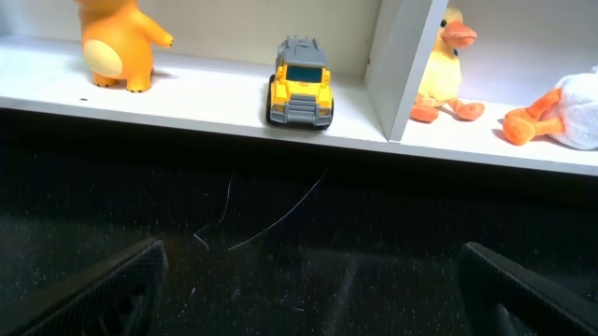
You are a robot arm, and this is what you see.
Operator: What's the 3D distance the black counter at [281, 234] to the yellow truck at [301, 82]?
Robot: ~15 cm
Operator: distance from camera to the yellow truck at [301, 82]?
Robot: ~27 cm
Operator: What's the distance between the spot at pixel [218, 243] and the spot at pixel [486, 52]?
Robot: ~39 cm
